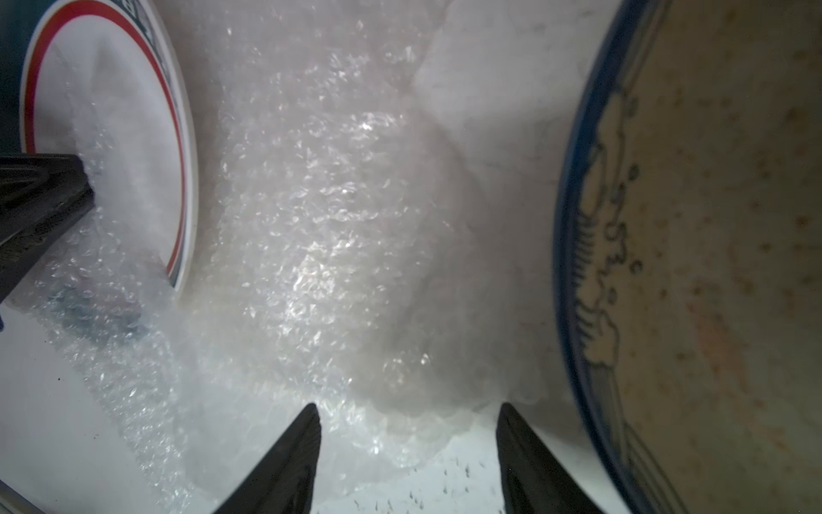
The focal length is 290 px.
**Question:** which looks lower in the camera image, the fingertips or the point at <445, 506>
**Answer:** The point at <445, 506>.

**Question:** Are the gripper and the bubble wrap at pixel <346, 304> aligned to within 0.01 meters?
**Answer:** No.

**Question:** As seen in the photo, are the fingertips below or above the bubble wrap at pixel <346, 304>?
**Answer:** Below.

